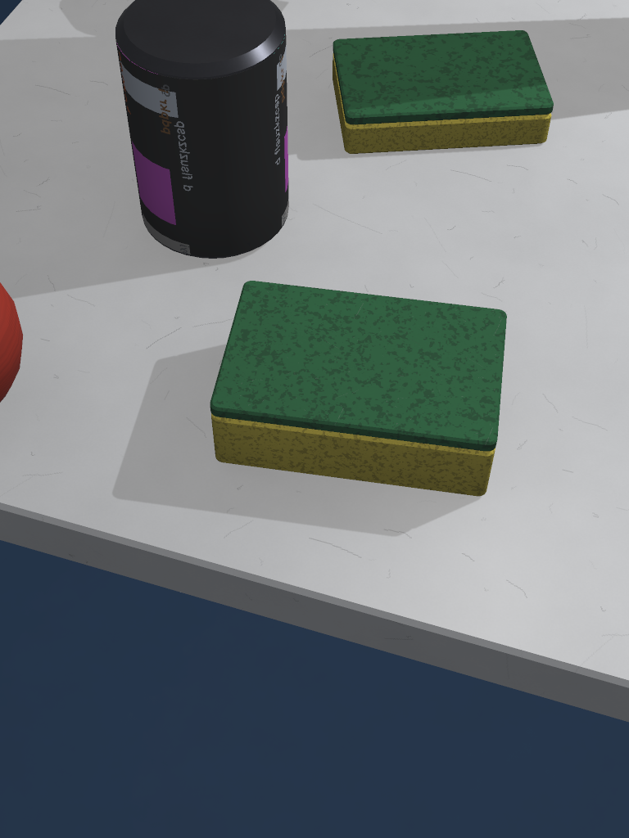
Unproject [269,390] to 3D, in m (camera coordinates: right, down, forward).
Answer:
(-0.018, -0.011, 0.457)

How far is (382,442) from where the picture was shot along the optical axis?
45.0 cm

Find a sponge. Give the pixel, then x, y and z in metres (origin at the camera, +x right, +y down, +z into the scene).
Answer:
(440, 92), at (0.066, -0.173, 0.602)

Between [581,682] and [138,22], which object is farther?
[138,22]

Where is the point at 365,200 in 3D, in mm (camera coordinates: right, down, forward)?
(26, -113, 586)

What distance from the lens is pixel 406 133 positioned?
1.969 feet

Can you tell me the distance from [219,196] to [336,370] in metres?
0.115

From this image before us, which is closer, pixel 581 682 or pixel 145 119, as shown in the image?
pixel 581 682

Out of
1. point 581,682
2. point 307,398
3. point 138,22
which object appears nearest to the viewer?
point 581,682

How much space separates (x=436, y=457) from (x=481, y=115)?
228 mm

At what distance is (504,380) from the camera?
0.510m

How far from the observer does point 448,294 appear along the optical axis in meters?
0.544

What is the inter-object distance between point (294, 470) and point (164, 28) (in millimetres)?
198

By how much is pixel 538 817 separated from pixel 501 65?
0.952 m

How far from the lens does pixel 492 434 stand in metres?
0.443

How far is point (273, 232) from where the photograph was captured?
56.0 cm

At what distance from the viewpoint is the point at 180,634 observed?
56.79 inches

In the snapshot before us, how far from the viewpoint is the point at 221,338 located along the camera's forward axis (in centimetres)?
52.5
